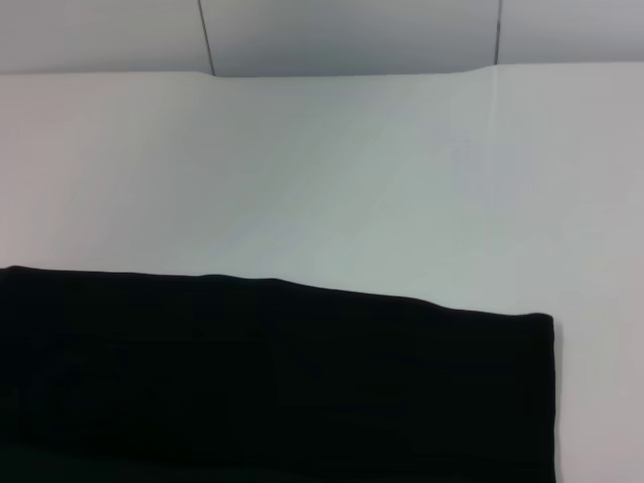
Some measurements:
- So which is further, the spot at pixel (69, 366) or the spot at pixel (172, 101)? Answer in a sentence.
- That's the spot at pixel (172, 101).
- How much distance separates the camera from the spot at pixel (69, 153)? Answer in a sentence.
- It's 0.695 m away.
- How far from the camera would you say the spot at pixel (537, 464) is? Tell me briefly.
- About 0.320 m from the camera.
- Give the 3D distance separating the spot at pixel (365, 188) and the spot at pixel (69, 153). Tell me briefly.
- Somewhere around 0.355 m.
